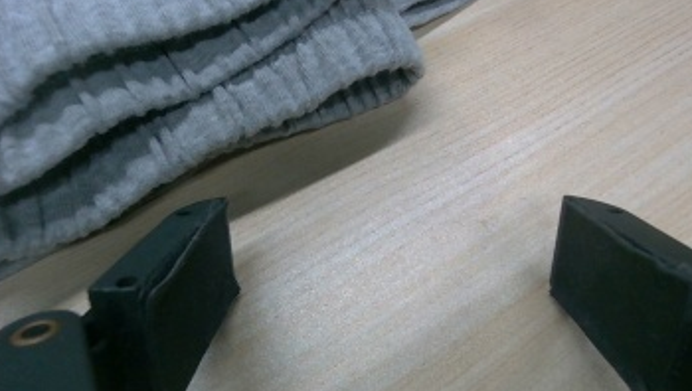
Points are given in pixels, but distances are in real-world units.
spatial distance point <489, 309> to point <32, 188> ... 104 mm.
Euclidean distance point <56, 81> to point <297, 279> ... 67 mm.
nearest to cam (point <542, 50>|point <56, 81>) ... Point <56, 81>.
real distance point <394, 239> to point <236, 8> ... 66 mm.
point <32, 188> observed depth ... 93 mm.
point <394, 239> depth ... 109 mm.
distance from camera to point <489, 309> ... 100 mm.
